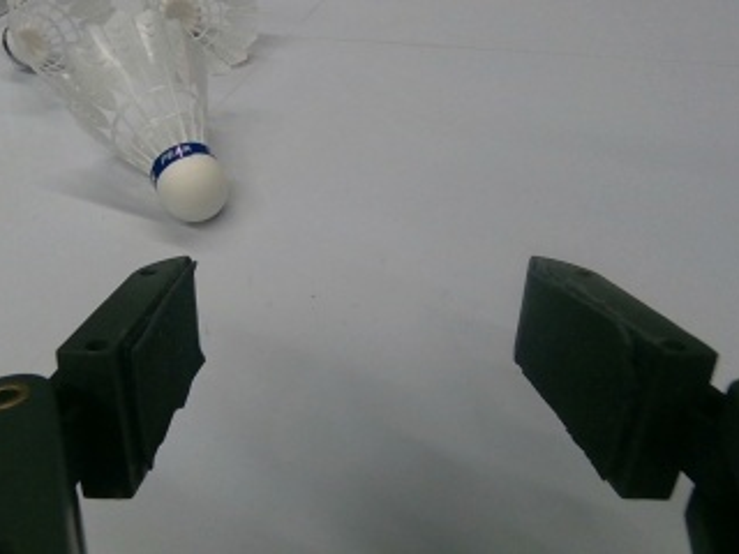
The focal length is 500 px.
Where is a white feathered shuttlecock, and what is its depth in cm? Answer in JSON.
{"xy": [125, 75], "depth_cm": 18.7}
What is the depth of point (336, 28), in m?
0.292
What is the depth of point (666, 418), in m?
0.068
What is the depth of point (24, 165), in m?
0.240
